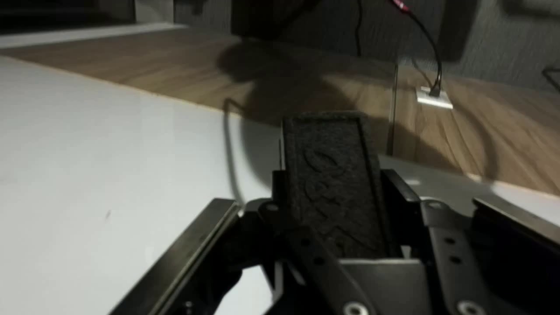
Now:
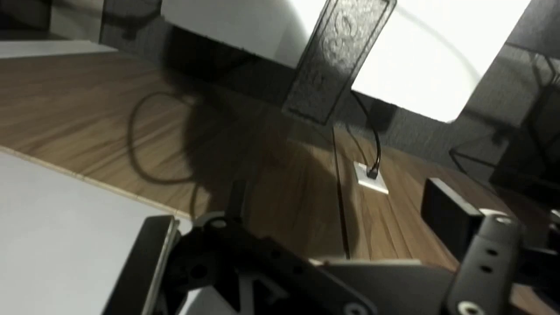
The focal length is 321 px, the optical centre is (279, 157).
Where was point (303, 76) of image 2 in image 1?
moved
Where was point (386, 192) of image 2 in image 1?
[451, 107]
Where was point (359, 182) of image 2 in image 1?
[419, 99]
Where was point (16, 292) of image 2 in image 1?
[110, 147]
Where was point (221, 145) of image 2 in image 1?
[275, 77]
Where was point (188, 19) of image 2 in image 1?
out of view
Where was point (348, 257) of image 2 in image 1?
[392, 144]
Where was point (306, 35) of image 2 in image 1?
out of view
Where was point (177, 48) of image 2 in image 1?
[238, 13]
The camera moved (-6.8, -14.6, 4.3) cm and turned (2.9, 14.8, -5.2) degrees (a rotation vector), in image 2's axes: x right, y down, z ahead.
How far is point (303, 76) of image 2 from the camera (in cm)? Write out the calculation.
Match in image 1: it moved, so can't triangulate
Estimated depth ≈ 28.2 cm
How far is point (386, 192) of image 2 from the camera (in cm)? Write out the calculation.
Match in image 1: (451, 107)
Lens distortion: small
With the camera's turn undone = (451, 107) rotated by (-2.9, -14.8, 5.2) degrees = (357, 138)
Shift in y = 138 - 192 = -54 px
Pixels from centre = 138 - 157 = -19 px
Depth = (focal length * move down - pixels from centre * move ahead) / shift = (321 * (-14.6) - (-19) * 4.3) / (-54) = (-4686.6 - (-81.7)) / (-54) = -4604.9 / (-54) = 85.3 cm
